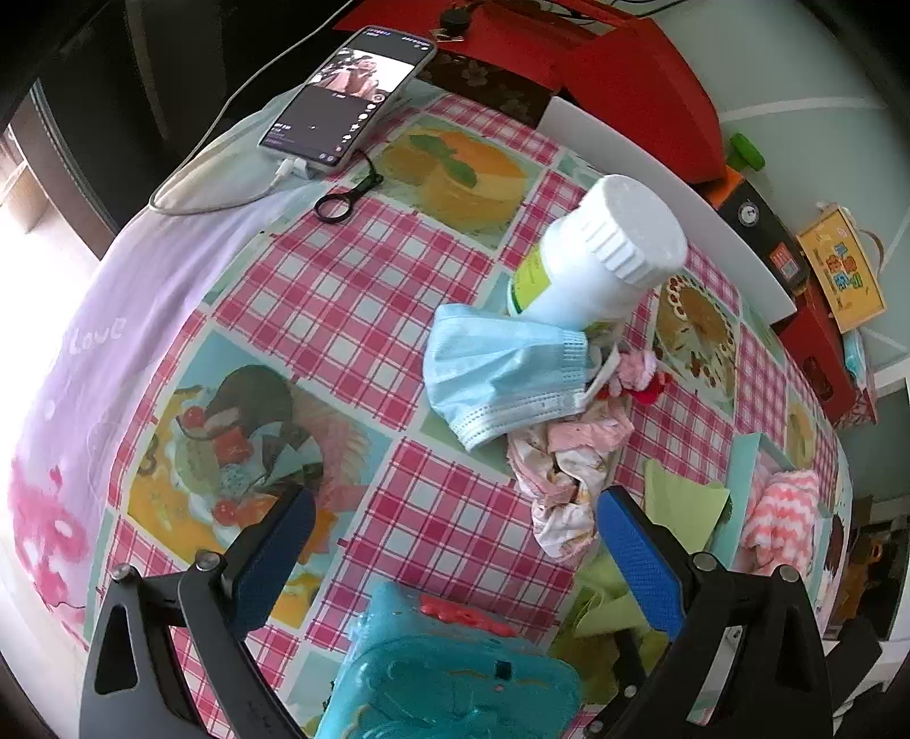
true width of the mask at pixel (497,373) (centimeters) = 5.4
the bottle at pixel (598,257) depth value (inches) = 4.9
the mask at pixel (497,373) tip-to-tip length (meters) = 0.084
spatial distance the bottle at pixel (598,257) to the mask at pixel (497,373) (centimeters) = 6.9
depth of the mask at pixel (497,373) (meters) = 0.161
